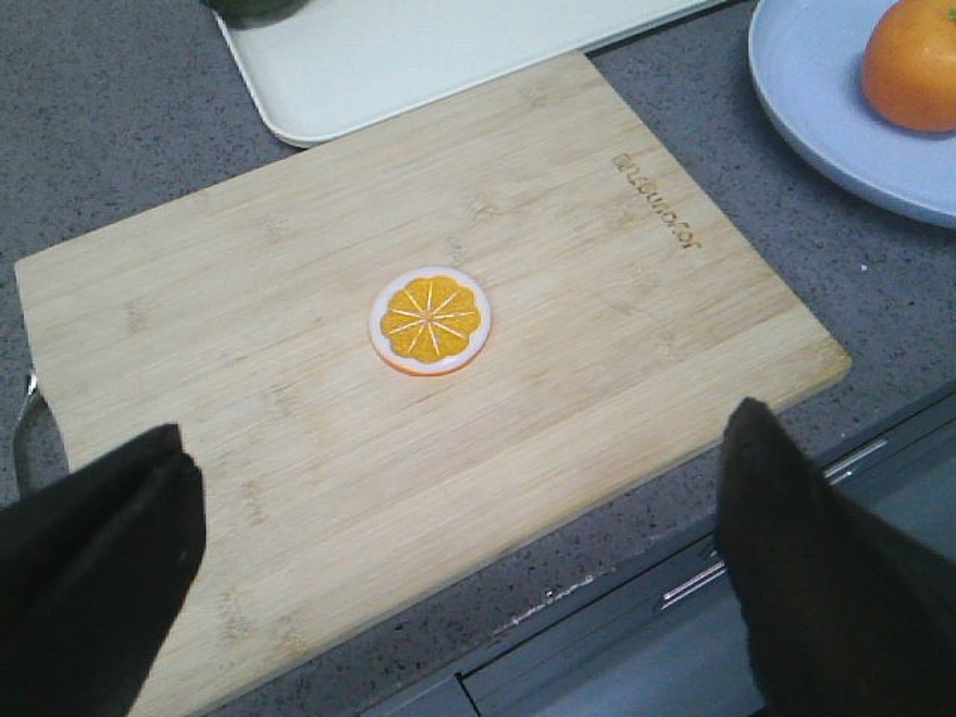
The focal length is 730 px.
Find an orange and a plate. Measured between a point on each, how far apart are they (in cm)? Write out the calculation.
Orange: pixel (429, 320), depth: about 33.9 cm
Plate: pixel (808, 44), depth: about 43.7 cm
Gap across the image: about 27.3 cm
Depth gap = 43.7 - 33.9 = 9.8 cm
Straight-line distance = sqrt(gap across the image^2 + depth gap^2) = sqrt(27.3^2 + 9.8^2) = 29.0 cm
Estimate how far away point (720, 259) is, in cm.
35.0
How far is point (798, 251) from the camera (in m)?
0.370
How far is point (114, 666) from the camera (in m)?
0.080
